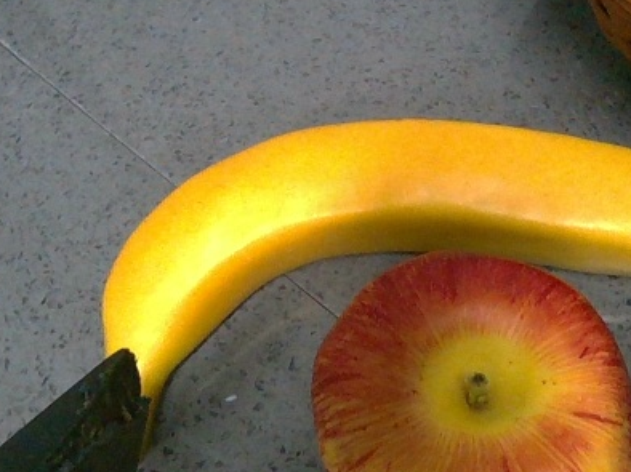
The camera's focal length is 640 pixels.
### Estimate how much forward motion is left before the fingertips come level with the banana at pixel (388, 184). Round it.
Still 3 in.

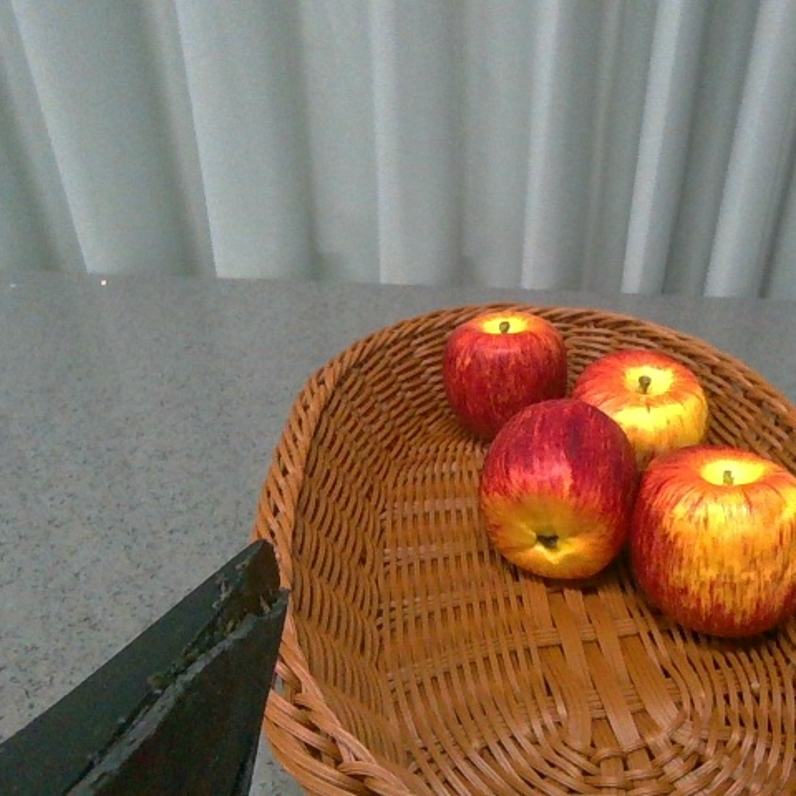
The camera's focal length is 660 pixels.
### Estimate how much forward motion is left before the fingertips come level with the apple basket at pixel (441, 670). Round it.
Still 3 in.

